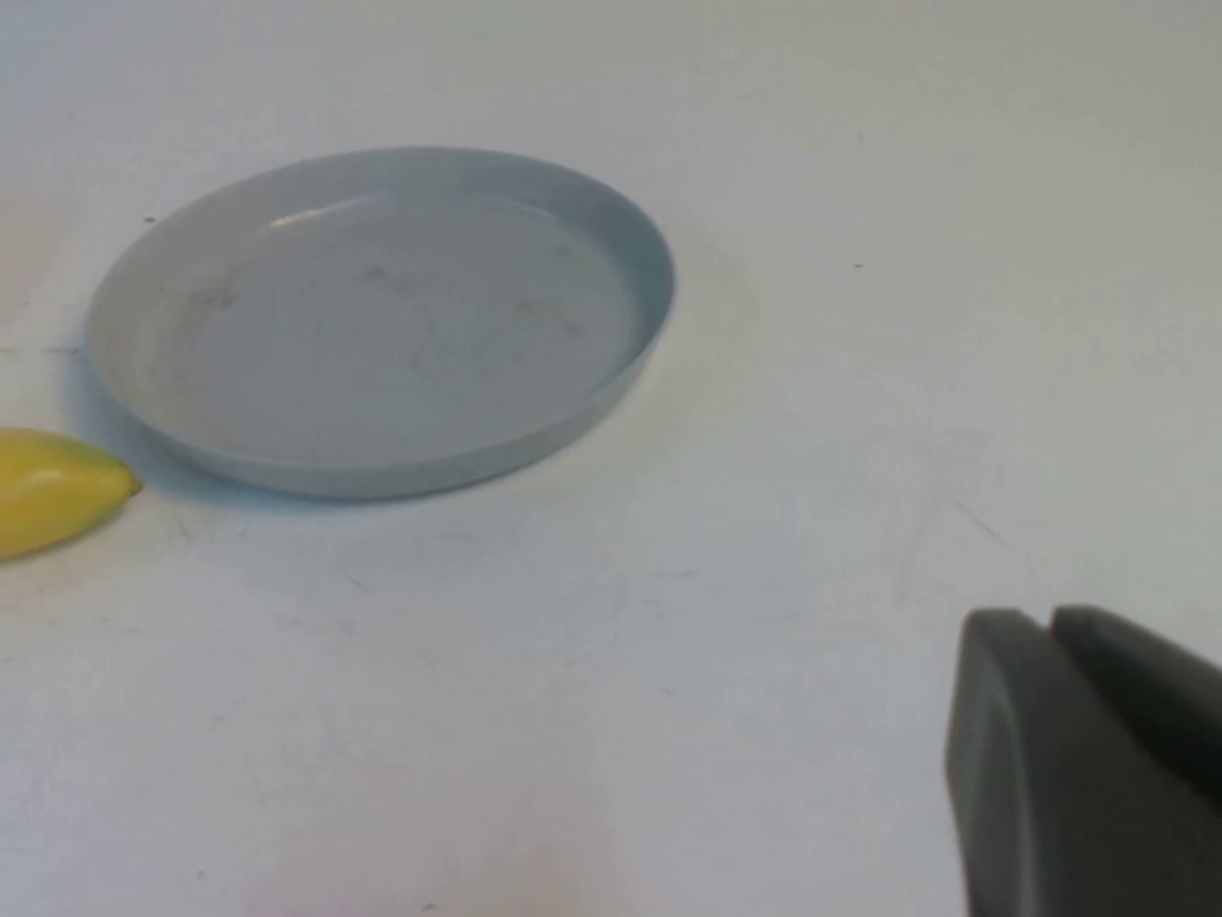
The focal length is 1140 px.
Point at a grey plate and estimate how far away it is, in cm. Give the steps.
Pixel: (384, 316)
Endpoints: (84, 345), (672, 303)
Size in pixels = √((672 - 84)² + (345 - 303)²) = 589 px
Physical size ≈ 18.2 cm
Depth = focal length × physical size / size in pixels = 1140 × 18.2 / 589 = 35.2 cm
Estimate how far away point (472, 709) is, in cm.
26.8
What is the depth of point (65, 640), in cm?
28.4
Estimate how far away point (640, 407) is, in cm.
34.9
